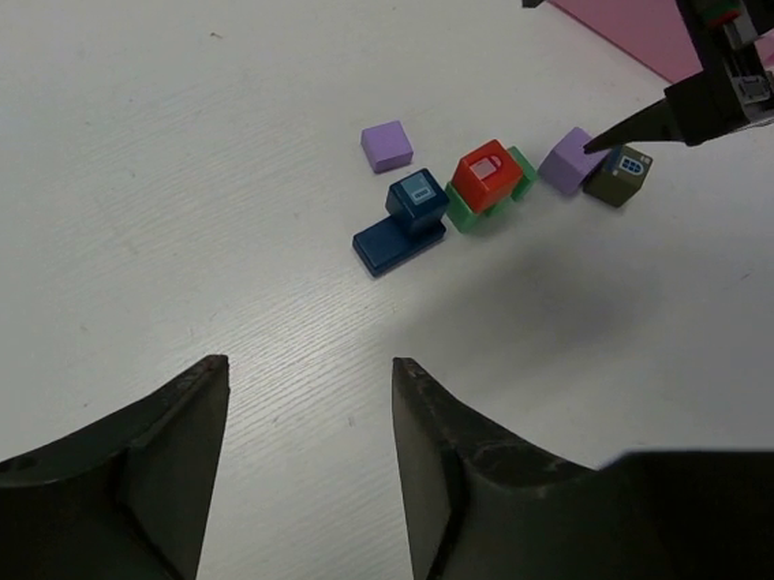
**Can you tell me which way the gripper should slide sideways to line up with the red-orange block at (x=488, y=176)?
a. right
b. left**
a

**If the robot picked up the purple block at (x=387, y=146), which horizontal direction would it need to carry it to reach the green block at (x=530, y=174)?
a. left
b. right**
b

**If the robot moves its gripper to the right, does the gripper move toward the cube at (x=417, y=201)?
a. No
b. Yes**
b

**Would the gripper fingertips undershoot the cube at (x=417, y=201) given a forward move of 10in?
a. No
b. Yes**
a

